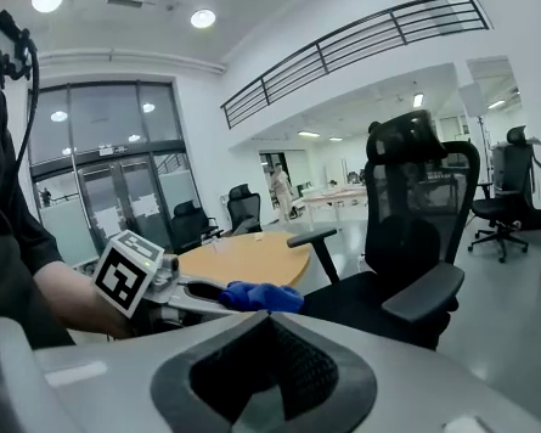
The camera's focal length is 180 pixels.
### Camera-to-spot at (182,71) range? Use a full sentence.
Measured from the camera, the spot at (182,71) is 3.93 meters away.

### is the camera less than 2 meters away from the spot at (332,103)
No

### what's the gap in depth from the spot at (345,231) to the spot at (356,172)
Use a full sentence.
Relative to the camera, the spot at (356,172) is deeper than the spot at (345,231) by 3.58 meters.

### How far is the spot at (364,128) from me, looking through this camera? Tell me briefly.
The spot at (364,128) sits 5.56 meters from the camera.

### Checking: how far is the spot at (382,219) from my camera right now? Use a full sentence.
The photo places the spot at (382,219) at a depth of 0.74 meters.

